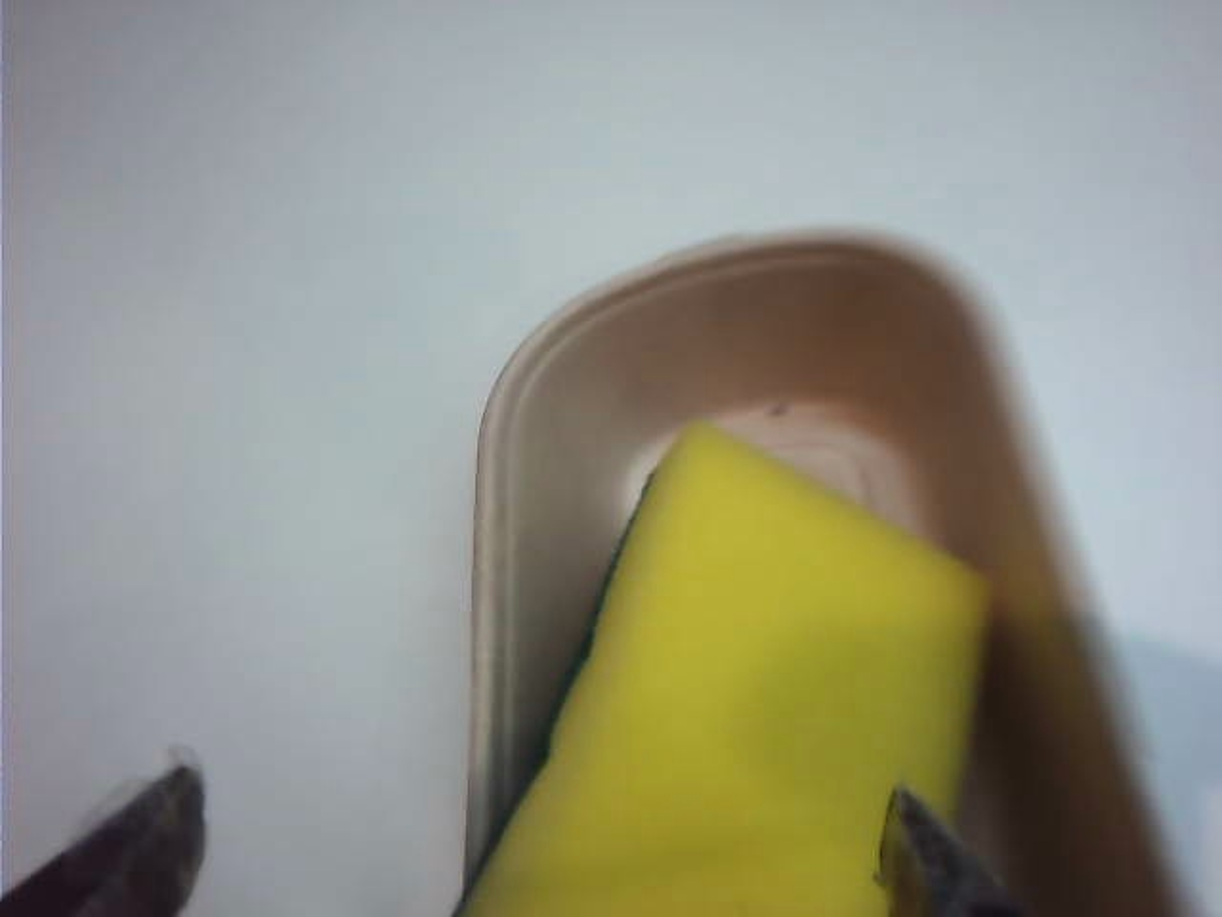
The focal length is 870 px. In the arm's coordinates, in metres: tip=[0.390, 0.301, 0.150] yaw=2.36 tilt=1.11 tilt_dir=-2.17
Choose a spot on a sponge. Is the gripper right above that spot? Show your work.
Sponge: at (764, 688)
Going straight down, the gripper lands at: (683, 849)
Gap right in the picture: about 0.013 m
Gap up in the picture: about 0.025 m
Picture right, in the arm's axes = (cos(yaw), sin(yaw)) = (cos(2.36), sin(2.36)) = (-0.710, 0.704)
Picture up, in the arm's axes = (-sin(yaw), cos(yaw)) = (-0.704, -0.710)
Move = gap right * picture right + gap up * picture up = 0.013 * (-0.710, 0.704) + 0.025 * (-0.704, -0.710) = (-0.027, -0.009) m
New position = tip + move = (0.390, 0.301) + (-0.027, -0.009) = (0.363, 0.292) m
Distance to move = sqrt((-0.027)^2 + (-0.009)^2) = 0.028 m
Lined up (within 0.02 m)? 0.028 >= 0.02, so no
